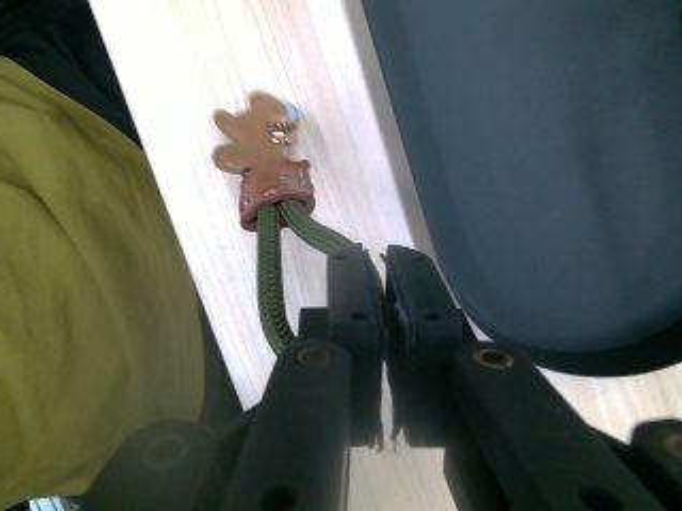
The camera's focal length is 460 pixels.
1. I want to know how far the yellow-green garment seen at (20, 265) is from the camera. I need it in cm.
28.2 cm
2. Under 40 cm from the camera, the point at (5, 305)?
yes
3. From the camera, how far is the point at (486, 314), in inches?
9.6 in
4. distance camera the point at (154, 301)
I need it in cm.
30.7 cm
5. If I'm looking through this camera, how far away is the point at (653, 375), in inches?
9.7 in
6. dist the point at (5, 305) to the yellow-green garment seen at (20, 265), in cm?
2.6 cm
